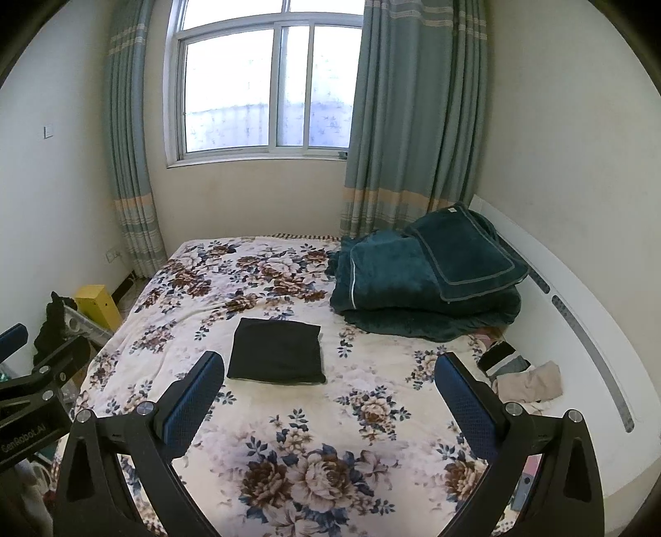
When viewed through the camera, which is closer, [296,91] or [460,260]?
[460,260]

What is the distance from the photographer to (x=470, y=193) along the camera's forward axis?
5.089 ft

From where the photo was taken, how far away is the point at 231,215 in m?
1.80

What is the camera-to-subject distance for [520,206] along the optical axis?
3.417 ft

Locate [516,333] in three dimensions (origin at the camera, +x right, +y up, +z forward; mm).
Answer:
(905, -257, 987)

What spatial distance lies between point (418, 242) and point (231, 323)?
977mm

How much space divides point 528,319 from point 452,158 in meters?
1.18

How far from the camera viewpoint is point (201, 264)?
4.479 feet

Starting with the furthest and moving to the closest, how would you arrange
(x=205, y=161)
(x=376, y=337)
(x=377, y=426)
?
(x=205, y=161) → (x=376, y=337) → (x=377, y=426)

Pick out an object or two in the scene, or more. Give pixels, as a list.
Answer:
- white headboard (578,330)

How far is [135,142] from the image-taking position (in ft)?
3.98

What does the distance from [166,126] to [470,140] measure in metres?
2.20

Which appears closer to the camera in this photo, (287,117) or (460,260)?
(460,260)

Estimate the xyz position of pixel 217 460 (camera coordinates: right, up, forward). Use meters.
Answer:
(-0.363, -0.570, 0.598)

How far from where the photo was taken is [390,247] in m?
1.24

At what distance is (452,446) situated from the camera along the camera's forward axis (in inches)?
27.55

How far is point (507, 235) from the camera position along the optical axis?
3.785ft

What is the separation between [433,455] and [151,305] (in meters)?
1.41
